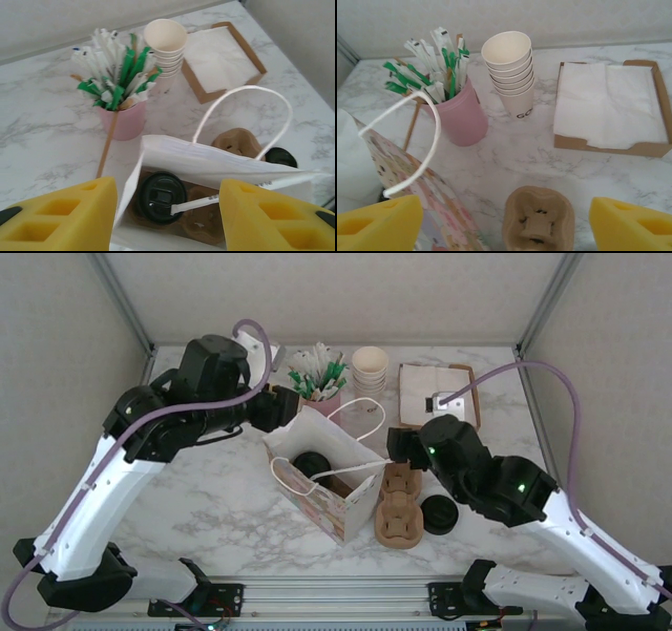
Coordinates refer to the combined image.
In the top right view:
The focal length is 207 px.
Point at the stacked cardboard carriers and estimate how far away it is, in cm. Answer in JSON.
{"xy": [538, 222], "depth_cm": 34.5}
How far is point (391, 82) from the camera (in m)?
0.33
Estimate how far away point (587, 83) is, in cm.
45.9
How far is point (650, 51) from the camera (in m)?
0.54
